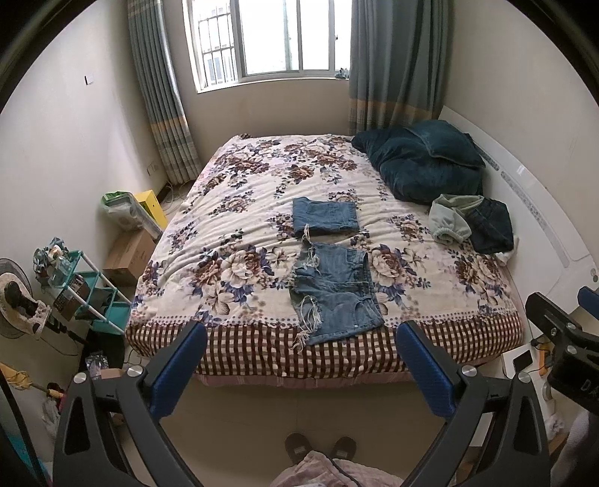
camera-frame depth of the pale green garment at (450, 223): 970mm
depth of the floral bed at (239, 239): 1030mm
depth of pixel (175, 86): 1450mm
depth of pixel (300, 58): 1481mm
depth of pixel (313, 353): 693mm
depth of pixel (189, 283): 890mm
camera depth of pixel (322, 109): 1770mm
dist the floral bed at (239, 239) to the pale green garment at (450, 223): 1034mm
